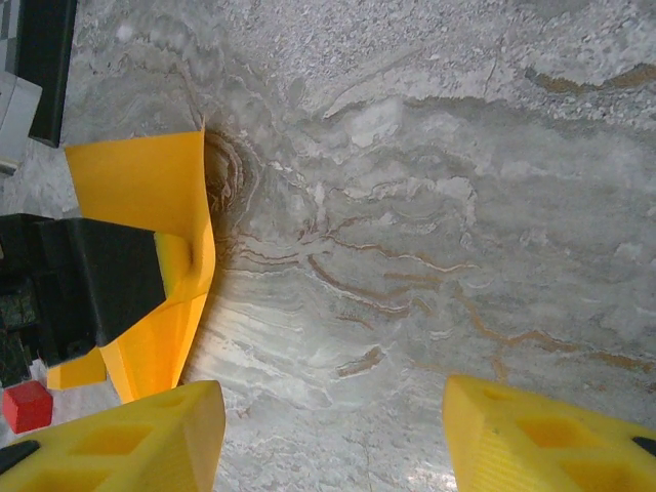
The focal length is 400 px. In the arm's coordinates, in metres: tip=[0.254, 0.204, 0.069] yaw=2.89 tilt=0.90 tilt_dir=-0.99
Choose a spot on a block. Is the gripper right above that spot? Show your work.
Block: pixel (26, 402)
Where the gripper would land: (442, 364)
Offset right in the picture ~ -0.429 m
Offset up in the picture ~ -0.076 m
Picture right, in the arm's axes = (cos(yaw), sin(yaw)) = (cos(2.89), sin(2.89)) = (-0.969, 0.249)
Picture up, in the arm's axes = (-sin(yaw), cos(yaw)) = (-0.249, -0.969)
Move = offset right * picture right + offset up * picture up = -0.429 * (-0.969, 0.249) + (-0.076) * (-0.249, -0.969) = (0.435, -0.033) m
Goal = tip + move = (0.254, 0.204) + (0.435, -0.033) = (0.689, 0.171) m
Length of the move = sqrt(0.435**2 + (-0.033)**2) = 0.436 m
Lined up (within 0.02 m)? 0.436 >= 0.02, so no
